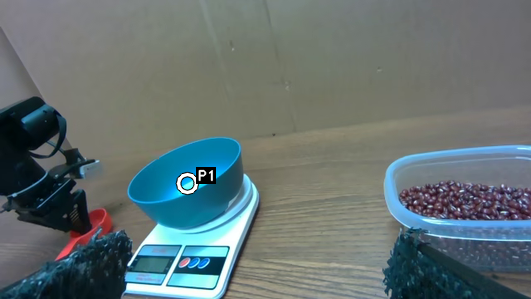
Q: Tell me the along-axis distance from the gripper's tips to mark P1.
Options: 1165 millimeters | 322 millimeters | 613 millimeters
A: 322 millimeters
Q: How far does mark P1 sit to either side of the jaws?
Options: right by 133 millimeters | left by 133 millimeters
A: left by 133 millimeters
